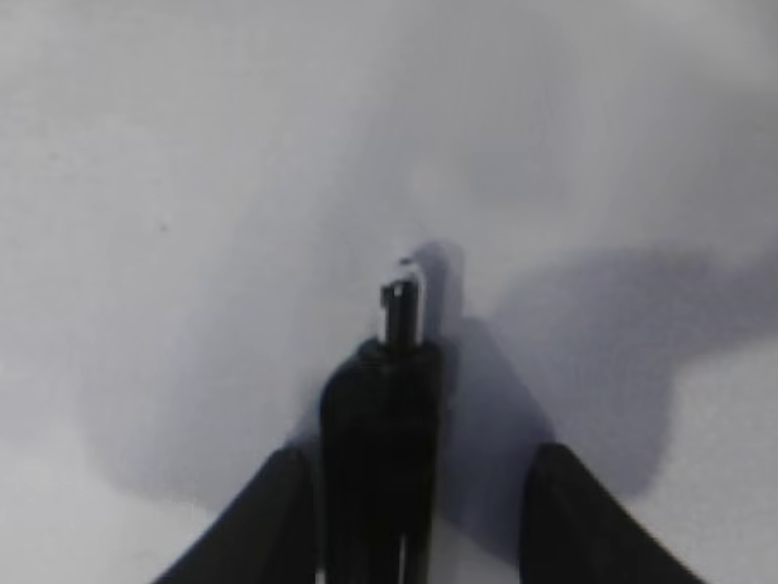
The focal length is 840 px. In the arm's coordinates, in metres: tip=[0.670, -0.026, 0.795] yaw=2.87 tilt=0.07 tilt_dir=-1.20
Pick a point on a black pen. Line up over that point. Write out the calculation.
Black pen: pixel (381, 518)
Going straight down, the gripper lands at: (413, 470)
Error right in the image ≈ -0.004 m
Error up in the image ≈ 0.000 m
Image right, in the arm's axes = (cos(yaw), sin(yaw)) = (cos(2.87), sin(2.87)) = (-0.963, 0.268)
Image up, in the arm's axes = (-sin(yaw), cos(yaw)) = (-0.268, -0.963)
Move = error right × image right + error up × image up = -0.004 × (-0.963, 0.268) + 0.000 × (-0.268, -0.963) = (0.004, -0.001) m
Target = tip + move = (0.670, -0.026) + (0.004, -0.001) = (0.674, -0.027) m
Distance to move = √(0.004² + (-0.001)²) = 0.004 m
Lined up to begin with (within 0.02 m)? 0.004 < 0.02, so yes
